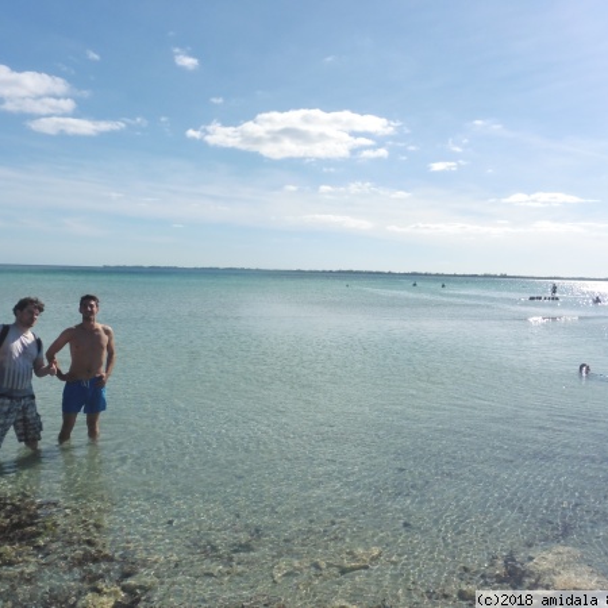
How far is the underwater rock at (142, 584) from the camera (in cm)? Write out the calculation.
Edge pixels: (121, 583), (158, 584)
Physical span ~ 35.1 cm
Apparent span = sqrt((158 - 121)**2 + (584 - 583)**2) = 37 px
Focal length ~ 560 px
Depth = focal length * physical span / apparent span = 560 * 35.1 / 37 = 531.2 cm
